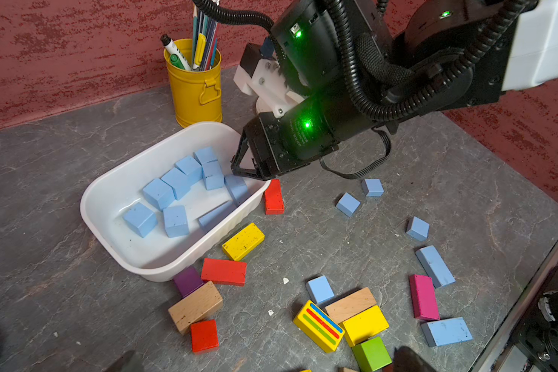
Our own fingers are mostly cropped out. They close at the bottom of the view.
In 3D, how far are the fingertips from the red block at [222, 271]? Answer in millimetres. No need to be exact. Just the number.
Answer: 265
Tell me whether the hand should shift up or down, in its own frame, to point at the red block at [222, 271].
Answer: down
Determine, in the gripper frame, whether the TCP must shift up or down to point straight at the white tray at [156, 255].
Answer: down
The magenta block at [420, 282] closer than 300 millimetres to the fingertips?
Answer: no
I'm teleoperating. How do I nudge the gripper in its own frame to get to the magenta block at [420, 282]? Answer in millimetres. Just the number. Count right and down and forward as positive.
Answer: (229, 168, 237)
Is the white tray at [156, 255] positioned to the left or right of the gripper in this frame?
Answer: left
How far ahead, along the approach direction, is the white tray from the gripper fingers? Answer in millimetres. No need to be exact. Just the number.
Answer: 237
